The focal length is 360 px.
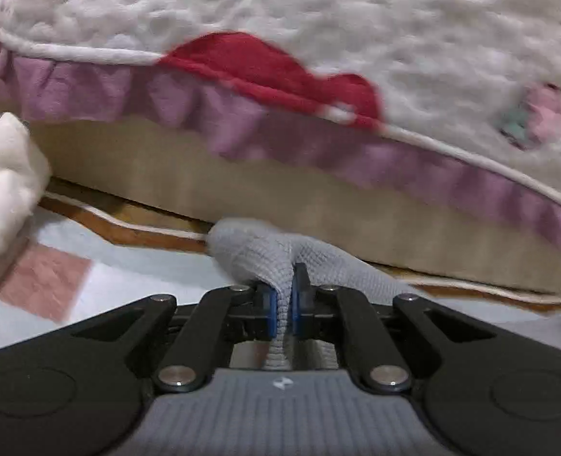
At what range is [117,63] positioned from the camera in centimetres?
21.2

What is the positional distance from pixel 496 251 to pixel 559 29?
0.237 m

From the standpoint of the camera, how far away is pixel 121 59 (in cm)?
21.1

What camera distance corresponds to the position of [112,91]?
0.736 feet

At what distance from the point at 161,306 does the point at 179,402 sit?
1.40 inches

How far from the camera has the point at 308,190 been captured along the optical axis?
0.304 metres

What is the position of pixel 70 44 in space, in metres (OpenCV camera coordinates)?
(-0.142, -0.118, 0.188)

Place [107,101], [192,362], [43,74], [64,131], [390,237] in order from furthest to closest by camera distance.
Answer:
[390,237], [64,131], [107,101], [43,74], [192,362]

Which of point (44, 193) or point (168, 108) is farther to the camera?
point (44, 193)

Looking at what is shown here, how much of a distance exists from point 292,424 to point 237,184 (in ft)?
0.862

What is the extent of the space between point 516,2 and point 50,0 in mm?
327

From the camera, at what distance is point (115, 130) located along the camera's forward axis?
0.271 metres

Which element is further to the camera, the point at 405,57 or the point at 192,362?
the point at 405,57

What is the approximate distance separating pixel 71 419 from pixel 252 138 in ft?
0.723

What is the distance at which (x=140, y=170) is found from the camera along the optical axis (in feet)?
0.981

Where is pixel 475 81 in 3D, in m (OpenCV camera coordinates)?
(0.147, -0.106, 0.224)

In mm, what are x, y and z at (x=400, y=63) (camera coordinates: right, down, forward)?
(84, -113, 222)

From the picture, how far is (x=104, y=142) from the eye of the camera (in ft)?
0.915

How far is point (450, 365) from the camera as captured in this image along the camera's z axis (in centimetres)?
6.4

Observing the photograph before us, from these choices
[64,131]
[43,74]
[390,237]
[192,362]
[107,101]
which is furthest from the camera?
[390,237]

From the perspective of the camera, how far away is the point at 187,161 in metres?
0.291

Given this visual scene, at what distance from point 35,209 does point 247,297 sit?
0.885 ft

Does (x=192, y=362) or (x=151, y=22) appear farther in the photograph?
(x=151, y=22)
